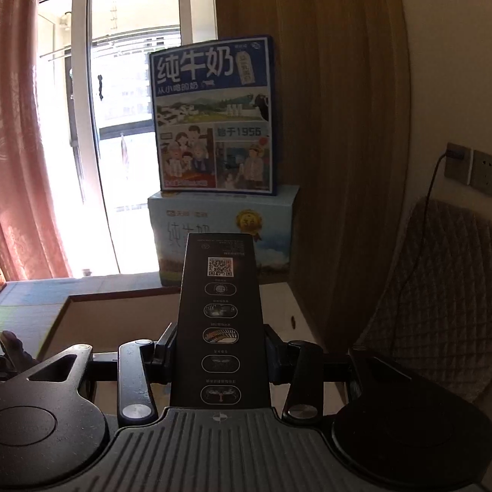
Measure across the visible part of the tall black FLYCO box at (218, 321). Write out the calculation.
Actual span ~ 3.7 cm
Opposite edges: (178, 321), (262, 321)
Apparent span = 262 - 178 = 84 px
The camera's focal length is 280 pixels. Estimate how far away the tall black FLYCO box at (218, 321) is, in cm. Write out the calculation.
Depth = focal length * actual span / apparent span = 280 * 3.7 / 84 = 12.3 cm
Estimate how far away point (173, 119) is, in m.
0.462
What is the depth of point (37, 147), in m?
1.147
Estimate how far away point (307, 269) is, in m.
0.748
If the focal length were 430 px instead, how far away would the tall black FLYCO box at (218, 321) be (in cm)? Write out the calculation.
Depth = focal length * actual span / apparent span = 430 * 3.7 / 84 = 18.9 cm
